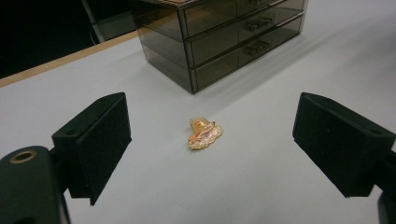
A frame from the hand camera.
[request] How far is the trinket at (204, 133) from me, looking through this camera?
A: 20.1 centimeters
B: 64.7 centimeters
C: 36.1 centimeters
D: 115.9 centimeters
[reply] A
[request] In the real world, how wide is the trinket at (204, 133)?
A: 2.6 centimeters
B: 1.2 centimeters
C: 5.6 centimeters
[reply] A
